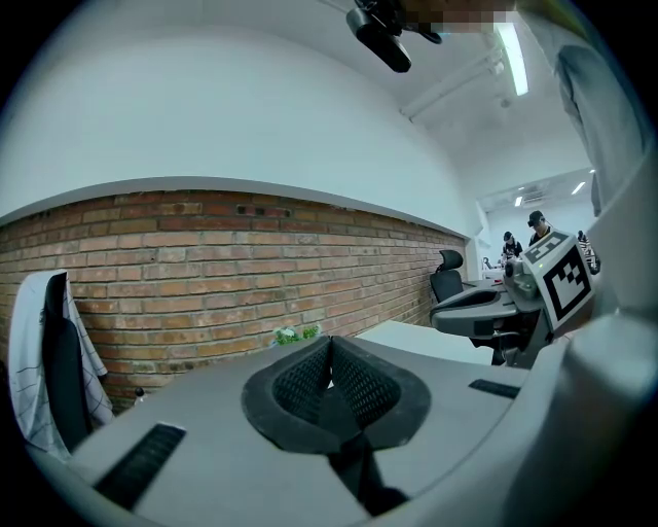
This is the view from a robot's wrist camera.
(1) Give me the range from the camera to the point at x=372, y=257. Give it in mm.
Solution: 945
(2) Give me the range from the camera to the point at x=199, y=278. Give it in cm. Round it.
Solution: 47
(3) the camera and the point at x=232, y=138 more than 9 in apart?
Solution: yes
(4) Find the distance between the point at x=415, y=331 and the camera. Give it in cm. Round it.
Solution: 72
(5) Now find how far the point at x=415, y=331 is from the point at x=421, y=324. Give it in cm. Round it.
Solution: 63
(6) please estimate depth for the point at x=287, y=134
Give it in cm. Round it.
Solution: 55
